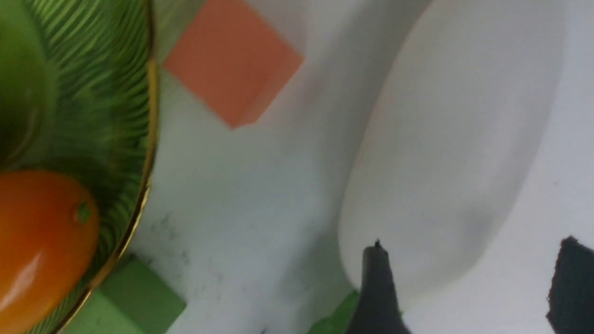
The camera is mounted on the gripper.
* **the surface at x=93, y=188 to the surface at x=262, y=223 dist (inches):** 3.3
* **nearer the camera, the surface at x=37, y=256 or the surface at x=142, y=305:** surface at x=37, y=256
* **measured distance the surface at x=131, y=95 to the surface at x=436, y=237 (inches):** 5.5
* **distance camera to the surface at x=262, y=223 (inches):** 8.1
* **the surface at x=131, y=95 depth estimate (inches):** 7.5
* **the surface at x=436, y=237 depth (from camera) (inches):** 5.8
